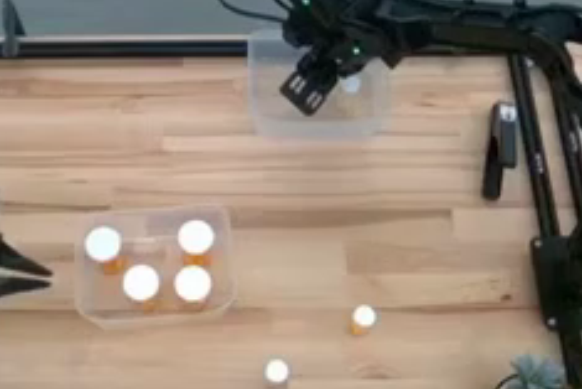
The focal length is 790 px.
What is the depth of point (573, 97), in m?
0.74
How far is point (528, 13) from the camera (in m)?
0.77
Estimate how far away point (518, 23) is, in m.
0.77
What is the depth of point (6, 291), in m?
0.87
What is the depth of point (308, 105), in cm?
103.1
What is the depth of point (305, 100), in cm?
103.0
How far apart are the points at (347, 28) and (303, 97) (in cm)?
14.8
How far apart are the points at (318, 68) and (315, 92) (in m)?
0.04
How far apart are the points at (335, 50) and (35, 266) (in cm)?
45.1
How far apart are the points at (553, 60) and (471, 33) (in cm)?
9.1
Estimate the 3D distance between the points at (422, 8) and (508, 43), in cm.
11.0
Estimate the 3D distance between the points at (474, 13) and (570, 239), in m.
0.31
